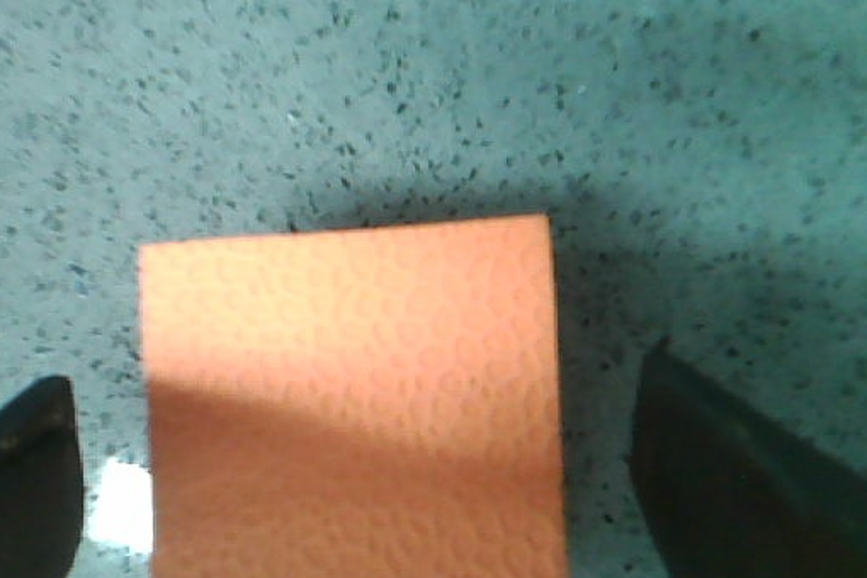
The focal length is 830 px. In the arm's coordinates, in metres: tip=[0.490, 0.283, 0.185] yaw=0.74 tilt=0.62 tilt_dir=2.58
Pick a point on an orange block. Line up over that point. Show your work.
Orange block: pixel (356, 447)
Where the gripper would land: (363, 427)
Offset right in the image ≈ -0.001 m
Offset up in the image ≈ -0.002 m
Image right, in the arm's axes = (cos(yaw), sin(yaw)) = (cos(0.74), sin(0.74)) = (0.738, 0.674)
Image up, in the arm's axes = (-sin(yaw), cos(yaw)) = (-0.674, 0.738)
Move = offset right × image right + offset up × image up = -0.001 × (0.738, 0.674) + (-0.002) × (-0.674, 0.738) = (0.001, -0.002) m
New position = tip + move = (0.490, 0.283) + (0.001, -0.002) = (0.491, 0.281) m
Length of the move = √(0.001² + (-0.002)²) = 0.002 m
Already lined up (within 0.02 m)? 0.002 < 0.02, so yes
